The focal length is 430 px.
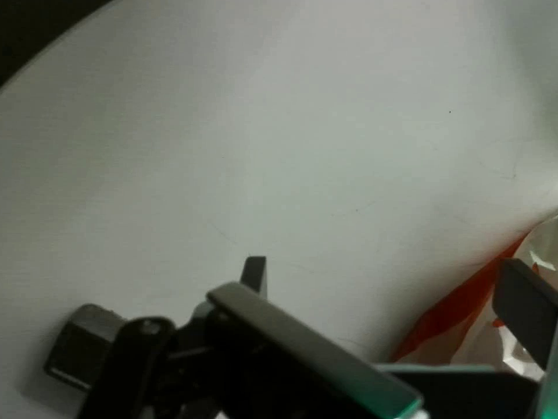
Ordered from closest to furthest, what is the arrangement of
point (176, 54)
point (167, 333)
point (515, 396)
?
point (515, 396), point (167, 333), point (176, 54)

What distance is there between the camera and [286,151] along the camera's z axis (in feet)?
0.967

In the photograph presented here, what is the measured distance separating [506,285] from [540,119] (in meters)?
0.186

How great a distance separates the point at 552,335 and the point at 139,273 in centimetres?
26.8

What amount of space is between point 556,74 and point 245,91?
0.206 m

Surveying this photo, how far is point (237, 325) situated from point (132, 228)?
223mm

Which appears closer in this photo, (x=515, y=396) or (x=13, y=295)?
(x=515, y=396)

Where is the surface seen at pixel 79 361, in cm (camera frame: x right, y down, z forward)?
(-14.0, 10.7, 30.6)

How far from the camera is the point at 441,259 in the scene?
1.017 ft

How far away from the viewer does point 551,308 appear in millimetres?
123

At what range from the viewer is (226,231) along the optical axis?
1.010 feet

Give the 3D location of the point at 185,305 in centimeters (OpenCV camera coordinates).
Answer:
(-7.0, 7.2, 32.3)

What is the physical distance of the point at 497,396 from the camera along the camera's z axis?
0.084 metres

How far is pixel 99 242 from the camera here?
314 millimetres

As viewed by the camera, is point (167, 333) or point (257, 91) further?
point (257, 91)

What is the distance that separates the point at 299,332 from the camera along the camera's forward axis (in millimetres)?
97

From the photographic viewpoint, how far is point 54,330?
13.14 inches

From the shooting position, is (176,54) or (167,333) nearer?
(167,333)

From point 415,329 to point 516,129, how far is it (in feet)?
0.529

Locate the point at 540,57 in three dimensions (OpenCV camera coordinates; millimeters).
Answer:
(172, -99, 271)

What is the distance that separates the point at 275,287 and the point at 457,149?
0.164m

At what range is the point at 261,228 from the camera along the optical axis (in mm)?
307

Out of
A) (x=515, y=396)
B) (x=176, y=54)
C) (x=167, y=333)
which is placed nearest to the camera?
(x=515, y=396)
